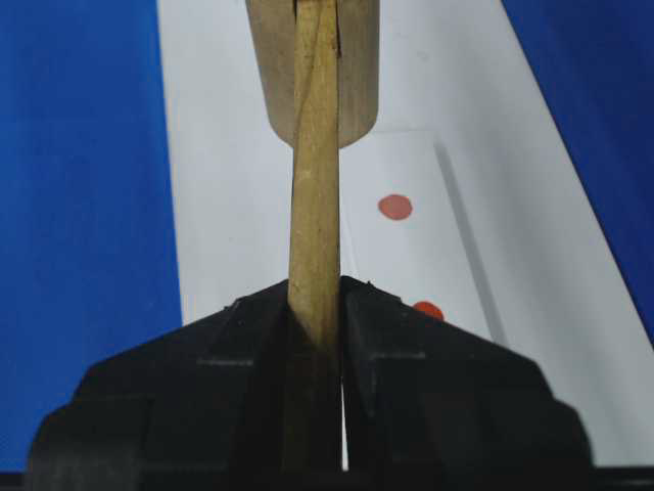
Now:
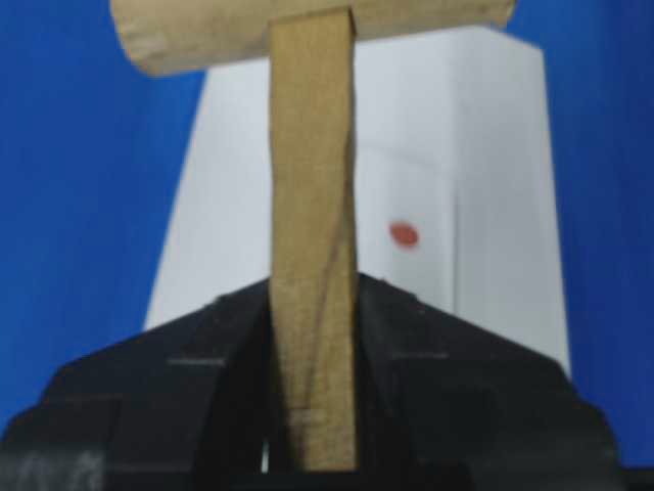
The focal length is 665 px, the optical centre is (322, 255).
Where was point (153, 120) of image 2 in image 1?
[147, 196]
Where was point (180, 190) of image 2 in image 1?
[190, 248]
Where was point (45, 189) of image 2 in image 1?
[75, 295]
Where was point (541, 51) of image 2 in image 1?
out of view
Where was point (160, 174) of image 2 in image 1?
[168, 241]
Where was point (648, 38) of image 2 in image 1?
out of view
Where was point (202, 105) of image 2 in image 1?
[185, 164]
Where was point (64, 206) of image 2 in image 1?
[96, 302]
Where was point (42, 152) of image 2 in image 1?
[62, 264]
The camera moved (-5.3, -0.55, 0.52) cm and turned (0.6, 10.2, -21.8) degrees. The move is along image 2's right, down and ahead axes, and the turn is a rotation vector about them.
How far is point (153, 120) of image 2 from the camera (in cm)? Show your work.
Match in image 1: (147, 196)
Lens distortion: small
Corrected for the turn = (147, 196) rotated by (-0.6, -10.2, 21.8) degrees = (52, 112)
Shift in x = 52 − 153 = -101 px
Pixels from centre = 52 − 322 = -270 px
Depth = (focal length × move right − pixels from centre × move ahead) / shift = (665 × (-5.3) − (-270) × 0.52) / (-101) = (-3524.5 − (-140.4)) / (-101) = -3384.1 / (-101) = 33.5 cm
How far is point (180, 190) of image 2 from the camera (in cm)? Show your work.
Match in image 1: (190, 248)
Lens distortion: small
Corrected for the turn = (190, 248) rotated by (-0.6, -10.2, 21.8) degrees = (76, 181)
Shift in x = 76 − 180 = -104 px
Pixels from centre = 76 − 322 = -246 px
Depth = (focal length × move right − pixels from centre × move ahead) / shift = (665 × (-5.3) − (-246) × 0.52) / (-104) = (-3524.5 − (-127.92)) / (-104) = -3396.58 / (-104) = 32.7 cm
